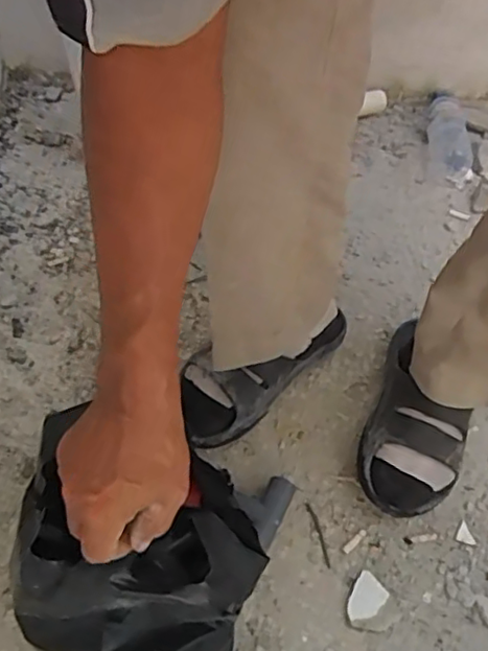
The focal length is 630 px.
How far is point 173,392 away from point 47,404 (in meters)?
0.396

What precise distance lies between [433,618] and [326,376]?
0.315 metres

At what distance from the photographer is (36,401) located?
768 millimetres

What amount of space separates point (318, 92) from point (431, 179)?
67.4 centimetres

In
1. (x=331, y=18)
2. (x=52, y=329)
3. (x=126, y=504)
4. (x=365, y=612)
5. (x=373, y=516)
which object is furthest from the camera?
(x=52, y=329)

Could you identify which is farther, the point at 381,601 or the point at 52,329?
the point at 52,329

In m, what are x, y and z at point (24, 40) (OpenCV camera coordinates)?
(-0.394, -0.505, 1.126)

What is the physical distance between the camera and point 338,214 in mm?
650

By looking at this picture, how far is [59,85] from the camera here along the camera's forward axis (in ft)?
3.823

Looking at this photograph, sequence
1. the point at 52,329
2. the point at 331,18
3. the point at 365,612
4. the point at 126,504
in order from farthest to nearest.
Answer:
the point at 52,329 > the point at 365,612 > the point at 331,18 > the point at 126,504

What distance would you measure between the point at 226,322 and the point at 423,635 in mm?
382

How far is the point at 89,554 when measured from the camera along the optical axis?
1.419 feet

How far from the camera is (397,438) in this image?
0.713 m

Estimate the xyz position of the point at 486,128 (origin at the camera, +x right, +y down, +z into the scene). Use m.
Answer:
(0.455, -0.371, 1.252)

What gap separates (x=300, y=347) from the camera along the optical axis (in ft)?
2.514

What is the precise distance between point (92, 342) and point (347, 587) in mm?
438

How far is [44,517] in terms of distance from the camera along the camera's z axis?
20.57 inches

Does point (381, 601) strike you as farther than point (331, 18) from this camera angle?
Yes

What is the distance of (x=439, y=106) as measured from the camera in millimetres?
1209

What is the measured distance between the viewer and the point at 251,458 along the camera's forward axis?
0.757 meters

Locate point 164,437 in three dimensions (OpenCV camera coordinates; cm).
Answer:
(-5.4, 7.5, 41.4)

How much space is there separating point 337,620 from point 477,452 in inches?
11.19
